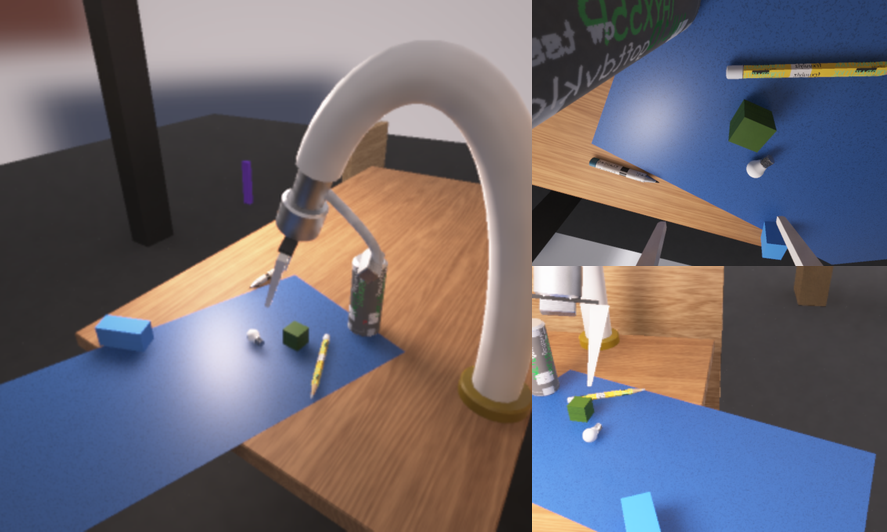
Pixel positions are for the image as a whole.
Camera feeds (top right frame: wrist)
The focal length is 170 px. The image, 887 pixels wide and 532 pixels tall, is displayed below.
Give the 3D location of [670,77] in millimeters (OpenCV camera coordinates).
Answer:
(-36, -52, 155)

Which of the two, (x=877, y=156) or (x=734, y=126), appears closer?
(x=734, y=126)

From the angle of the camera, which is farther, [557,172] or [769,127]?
[557,172]

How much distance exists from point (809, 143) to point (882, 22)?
11.0 cm

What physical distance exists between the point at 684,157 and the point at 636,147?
65mm

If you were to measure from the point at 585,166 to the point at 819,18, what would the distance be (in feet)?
1.15

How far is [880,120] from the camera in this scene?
151 millimetres

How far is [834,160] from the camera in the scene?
0.19 metres

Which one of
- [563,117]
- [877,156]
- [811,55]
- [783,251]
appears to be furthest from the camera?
[783,251]

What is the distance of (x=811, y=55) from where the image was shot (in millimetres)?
126

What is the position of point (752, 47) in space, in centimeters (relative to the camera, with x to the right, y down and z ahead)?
(3.4, -6.6, 12.9)

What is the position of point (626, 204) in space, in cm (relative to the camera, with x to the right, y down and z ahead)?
(-17.6, 15.3, 35.3)

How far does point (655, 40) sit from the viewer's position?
0.06 meters

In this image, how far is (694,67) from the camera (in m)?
0.15

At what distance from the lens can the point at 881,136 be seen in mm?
161

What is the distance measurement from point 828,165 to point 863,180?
0.178ft

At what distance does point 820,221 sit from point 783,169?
158mm

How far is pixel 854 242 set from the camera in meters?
0.32

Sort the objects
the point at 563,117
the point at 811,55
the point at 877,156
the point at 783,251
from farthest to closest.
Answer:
the point at 783,251 > the point at 563,117 > the point at 877,156 > the point at 811,55

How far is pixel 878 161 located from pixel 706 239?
2.81 metres

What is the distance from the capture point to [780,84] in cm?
14.4

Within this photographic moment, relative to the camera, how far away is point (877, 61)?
0.12 meters

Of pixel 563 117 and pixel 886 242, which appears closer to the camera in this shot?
pixel 563 117
